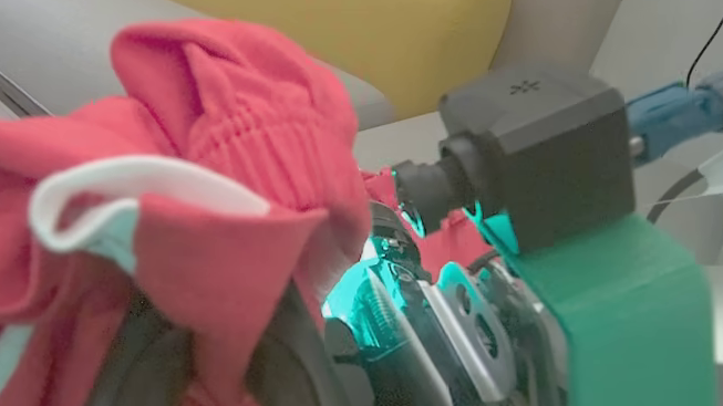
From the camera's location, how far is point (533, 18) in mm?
1406

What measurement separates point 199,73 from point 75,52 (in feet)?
4.125

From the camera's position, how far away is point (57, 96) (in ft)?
3.923

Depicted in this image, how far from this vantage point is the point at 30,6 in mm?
1256

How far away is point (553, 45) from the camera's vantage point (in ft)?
4.562

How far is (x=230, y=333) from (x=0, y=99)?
1.753 metres

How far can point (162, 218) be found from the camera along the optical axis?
0.215 feet

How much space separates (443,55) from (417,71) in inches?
2.55

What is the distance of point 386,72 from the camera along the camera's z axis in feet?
4.442

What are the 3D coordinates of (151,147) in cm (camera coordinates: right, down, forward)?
(-3.4, -0.9, 8.4)

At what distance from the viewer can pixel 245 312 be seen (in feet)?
0.247

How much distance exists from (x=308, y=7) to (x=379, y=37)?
24.2 cm

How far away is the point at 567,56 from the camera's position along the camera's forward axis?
1381 millimetres

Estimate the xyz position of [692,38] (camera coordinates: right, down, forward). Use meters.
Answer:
(0.780, -0.400, 1.461)

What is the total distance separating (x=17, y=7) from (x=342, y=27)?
2.914 ft

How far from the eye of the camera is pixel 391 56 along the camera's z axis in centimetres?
134.0

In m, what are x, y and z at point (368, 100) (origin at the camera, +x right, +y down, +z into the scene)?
(0.012, -0.229, 1.222)
